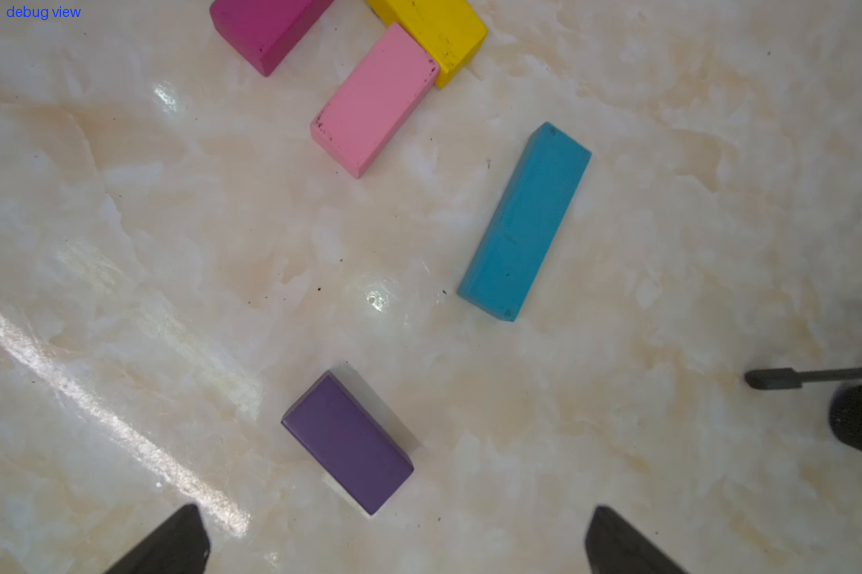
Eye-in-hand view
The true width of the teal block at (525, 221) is 3.3 cm.
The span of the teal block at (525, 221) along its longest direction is 9.4 cm.
